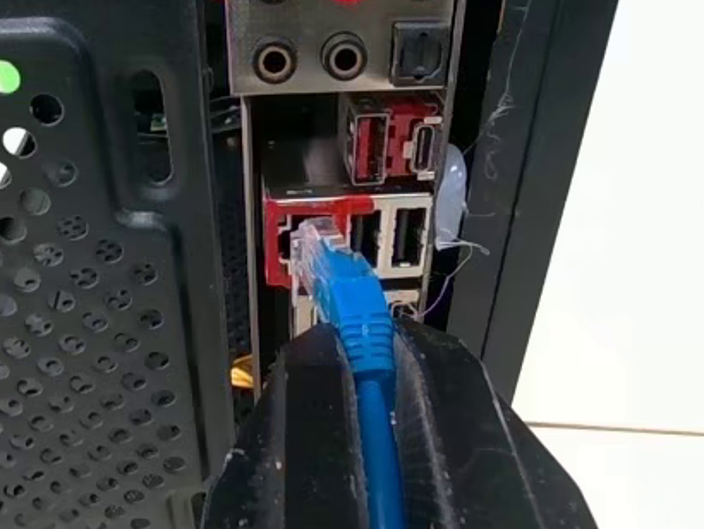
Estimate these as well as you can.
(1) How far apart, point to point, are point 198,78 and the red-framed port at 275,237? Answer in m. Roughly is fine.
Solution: 0.03 meters
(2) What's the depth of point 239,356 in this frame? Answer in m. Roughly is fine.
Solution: 0.16 meters
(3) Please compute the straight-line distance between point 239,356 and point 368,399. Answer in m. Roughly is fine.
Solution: 0.08 meters
